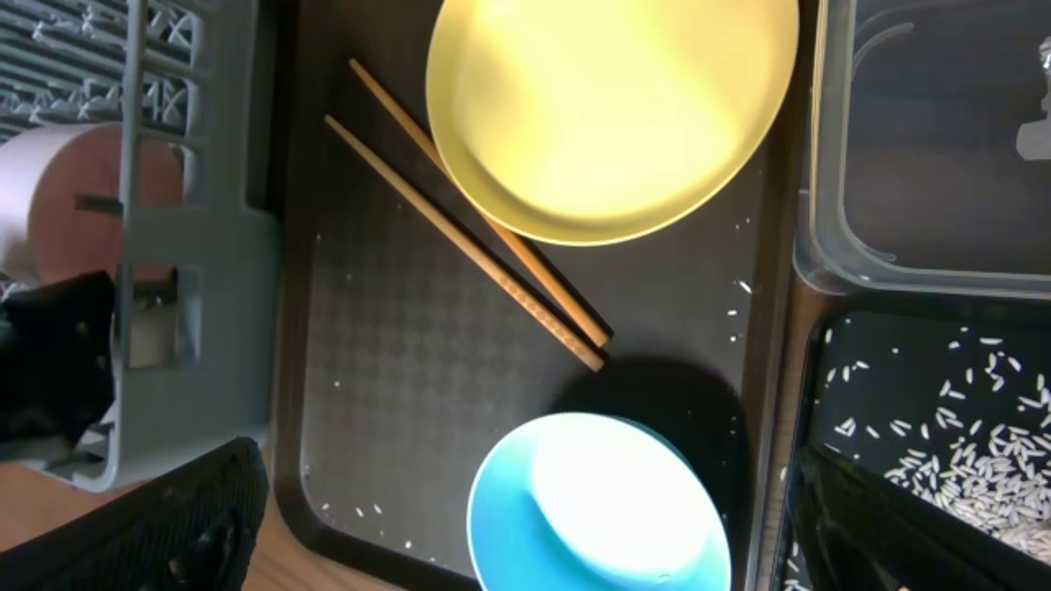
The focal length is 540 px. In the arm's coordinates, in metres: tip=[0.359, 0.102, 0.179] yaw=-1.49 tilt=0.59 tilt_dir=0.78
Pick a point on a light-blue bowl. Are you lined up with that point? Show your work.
Light-blue bowl: at (523, 558)
Where the gripper would land: (669, 368)
Gap right in the image ≈ -0.068 m
Gap up in the image ≈ -0.099 m
Image right, in the arm's axes = (cos(yaw), sin(yaw)) = (cos(-1.49), sin(-1.49)) = (0.081, -0.997)
Image up, in the arm's axes = (-sin(yaw), cos(yaw)) = (0.997, 0.081)
Move = gap right · image right + gap up · image up = -0.068 · (0.081, -0.997) + (-0.099) · (0.997, 0.081) = (-0.104, 0.060) m
New position = tip + move = (0.359, 0.102) + (-0.104, 0.060) = (0.255, 0.162) m
Distance to move = √((-0.104)² + 0.060²) = 0.120 m
Lined up (within 0.02 m)? 0.120 ≥ 0.02, so no
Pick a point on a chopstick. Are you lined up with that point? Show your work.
Chopstick: at (534, 306)
Where the gripper would land: (669, 368)
Gap right in the image ≈ -0.071 m
Gap up in the image ≈ 0.030 m
Image right, in the arm's axes = (cos(yaw), sin(yaw)) = (cos(-1.49), sin(-1.49)) = (0.081, -0.997)
Image up, in the arm's axes = (-sin(yaw), cos(yaw)) = (0.997, 0.081)
Move = gap right · image right + gap up · image up = -0.071 · (0.081, -0.997) + 0.030 · (0.997, 0.081) = (0.024, 0.073) m
New position = tip + move = (0.359, 0.102) + (0.024, 0.073) = (0.383, 0.175) m
Distance to move = √(0.024² + 0.073²) = 0.077 m
Lined up (within 0.02 m)? 0.077 ≥ 0.02, so no
